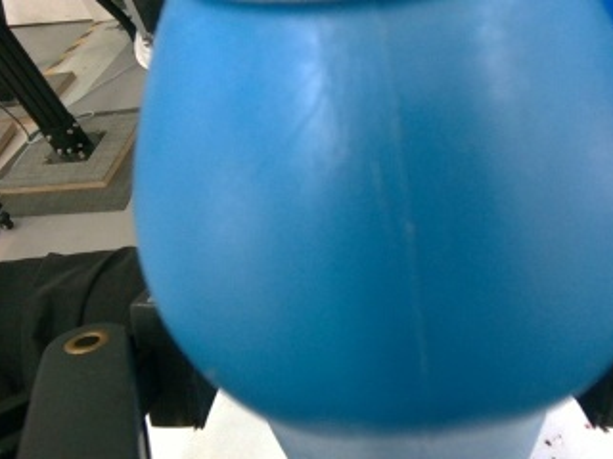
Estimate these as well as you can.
depth difference (pixel <10, 96> farther than pixel <363, 331>) ... 1.9 m
distance from pixel <10, 96> to pixel <27, 180> ... 0.7 m
viewer distance to pixel <41, 136> ... 1.7 m
pixel <89, 163> depth from viewpoint ... 1.5 m
pixel <27, 180> depth from viewpoint ... 1.5 m
